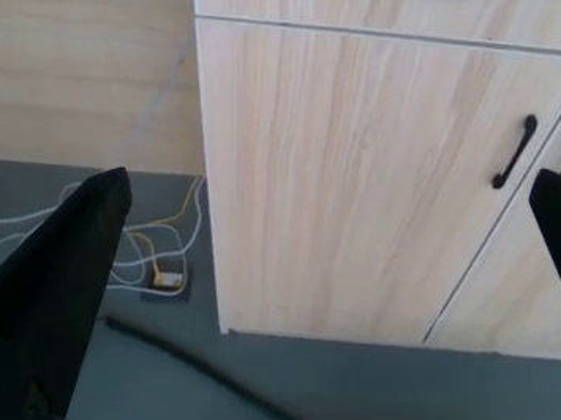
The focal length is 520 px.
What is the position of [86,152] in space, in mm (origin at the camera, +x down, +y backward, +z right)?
(-155, -1442, -521)

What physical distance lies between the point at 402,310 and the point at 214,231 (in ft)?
1.40

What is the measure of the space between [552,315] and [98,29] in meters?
1.11

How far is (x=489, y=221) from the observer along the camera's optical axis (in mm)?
802

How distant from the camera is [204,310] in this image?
124.1cm

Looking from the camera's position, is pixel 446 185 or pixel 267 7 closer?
pixel 267 7

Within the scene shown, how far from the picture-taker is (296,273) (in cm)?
96.1

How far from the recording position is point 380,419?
108.9cm

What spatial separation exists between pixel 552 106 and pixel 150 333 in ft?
3.09

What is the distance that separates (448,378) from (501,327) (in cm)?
16.4

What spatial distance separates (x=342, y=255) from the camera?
0.90m

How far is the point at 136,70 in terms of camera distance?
4.003 feet

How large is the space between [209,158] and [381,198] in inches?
10.05

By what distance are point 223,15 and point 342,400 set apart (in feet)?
2.79

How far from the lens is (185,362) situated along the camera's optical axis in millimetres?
1168

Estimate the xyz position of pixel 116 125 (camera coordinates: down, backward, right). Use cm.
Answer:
(-21.5, -136.0, -41.6)

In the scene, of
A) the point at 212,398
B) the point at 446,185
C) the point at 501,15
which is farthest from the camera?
the point at 212,398

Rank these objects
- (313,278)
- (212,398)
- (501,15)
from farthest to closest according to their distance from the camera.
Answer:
(212,398), (313,278), (501,15)

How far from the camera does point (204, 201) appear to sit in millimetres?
1420

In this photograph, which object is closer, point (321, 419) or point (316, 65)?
point (316, 65)

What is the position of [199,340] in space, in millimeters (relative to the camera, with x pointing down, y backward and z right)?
(295, -1201, -179)

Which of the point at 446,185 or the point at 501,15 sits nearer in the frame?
the point at 501,15

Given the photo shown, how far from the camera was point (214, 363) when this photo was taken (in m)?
1.17
